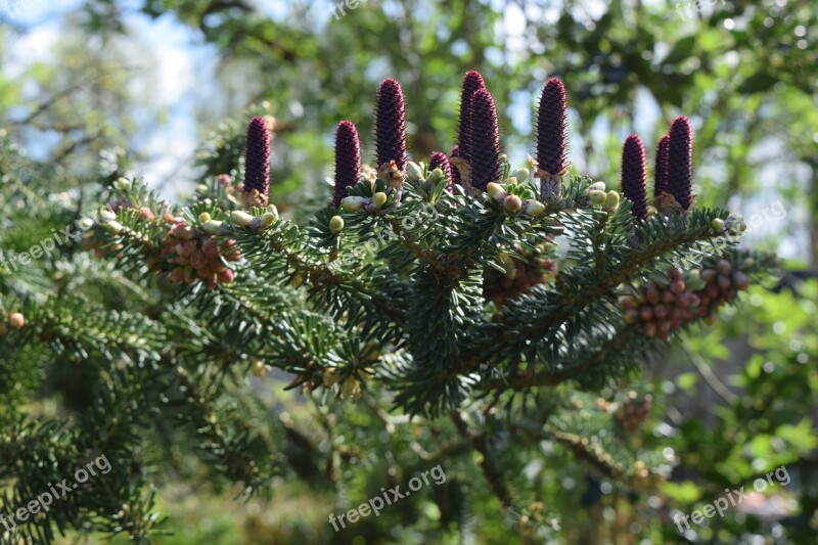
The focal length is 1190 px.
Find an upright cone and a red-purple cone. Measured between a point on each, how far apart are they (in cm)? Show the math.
Upright cone: pixel (552, 137), depth ≈ 59.4 cm
Red-purple cone: pixel (484, 141), depth ≈ 58.9 cm
Offset across the image ≈ 3.5 cm
Depth offset = 59.4 - 58.9 = 0.5 cm
Total distance = sqrt(offset across the image^2 + depth offset^2) = sqrt(3.5^2 + 0.5^2) = 3.5 cm
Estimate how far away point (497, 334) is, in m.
0.66
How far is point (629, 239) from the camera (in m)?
0.64
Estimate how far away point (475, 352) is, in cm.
66.6
